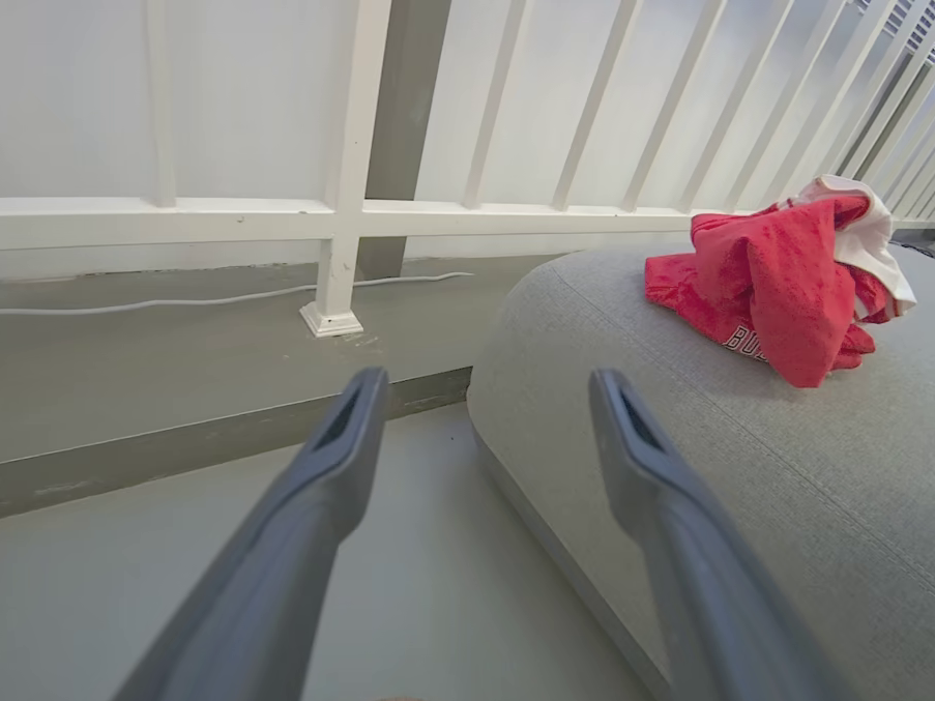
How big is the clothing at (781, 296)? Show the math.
Physical span ≈ 13.5 cm
Endpoints: (755, 213), (810, 386)
Span in pixels = √((810 − 755)² + (386 − 213)²) = 182 px
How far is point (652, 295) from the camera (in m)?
0.457
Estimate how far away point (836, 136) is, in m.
1.363
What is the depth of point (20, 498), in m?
0.481
